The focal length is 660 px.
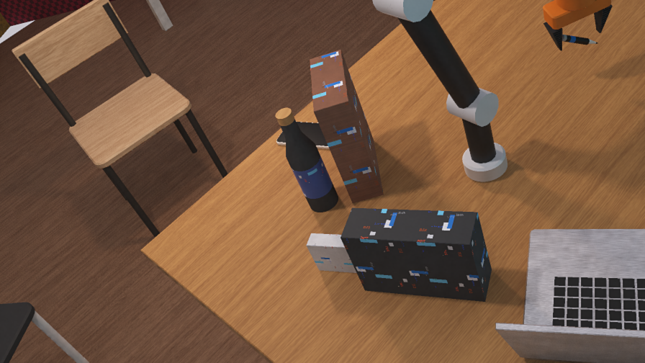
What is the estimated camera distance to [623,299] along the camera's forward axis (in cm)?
95.6

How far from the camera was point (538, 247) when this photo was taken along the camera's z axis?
1.068 metres

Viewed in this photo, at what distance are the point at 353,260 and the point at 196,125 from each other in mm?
1738

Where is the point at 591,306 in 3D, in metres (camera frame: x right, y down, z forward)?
(0.391, 0.182, 0.965)

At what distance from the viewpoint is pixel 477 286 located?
1018 mm

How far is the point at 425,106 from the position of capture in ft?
4.704

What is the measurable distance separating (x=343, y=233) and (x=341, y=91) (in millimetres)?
264

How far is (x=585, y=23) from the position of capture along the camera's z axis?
145.8 centimetres

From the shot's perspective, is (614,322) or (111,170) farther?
(111,170)

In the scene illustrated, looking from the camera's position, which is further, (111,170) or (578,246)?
(111,170)

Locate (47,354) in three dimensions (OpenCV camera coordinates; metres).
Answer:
(-1.057, 0.665, 2.549)

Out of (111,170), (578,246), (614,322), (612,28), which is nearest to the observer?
(614,322)

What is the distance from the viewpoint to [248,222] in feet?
4.431

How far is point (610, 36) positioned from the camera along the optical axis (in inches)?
55.13

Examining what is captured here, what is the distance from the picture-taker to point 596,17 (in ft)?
4.092

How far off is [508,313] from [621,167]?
34.8 cm

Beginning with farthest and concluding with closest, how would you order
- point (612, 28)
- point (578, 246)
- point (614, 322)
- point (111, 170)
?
1. point (111, 170)
2. point (612, 28)
3. point (578, 246)
4. point (614, 322)

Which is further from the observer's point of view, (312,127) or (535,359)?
(312,127)

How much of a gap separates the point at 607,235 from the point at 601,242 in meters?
0.016

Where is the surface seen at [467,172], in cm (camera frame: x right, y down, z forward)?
(26.9, -1.7, 123.0)

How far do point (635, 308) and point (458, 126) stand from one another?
53.2 cm

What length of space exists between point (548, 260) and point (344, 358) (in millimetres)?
356

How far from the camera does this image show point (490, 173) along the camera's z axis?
1.203 meters
